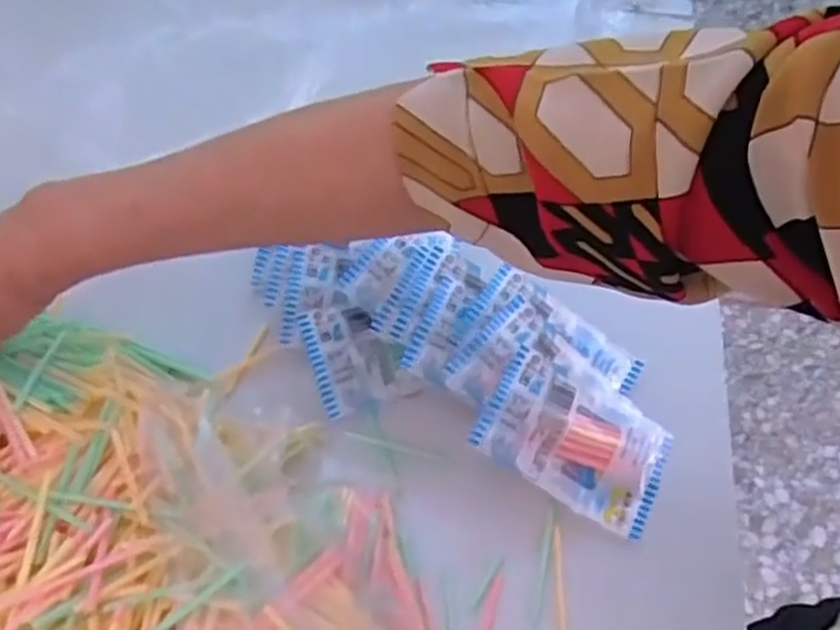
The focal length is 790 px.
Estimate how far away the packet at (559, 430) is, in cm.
42.9
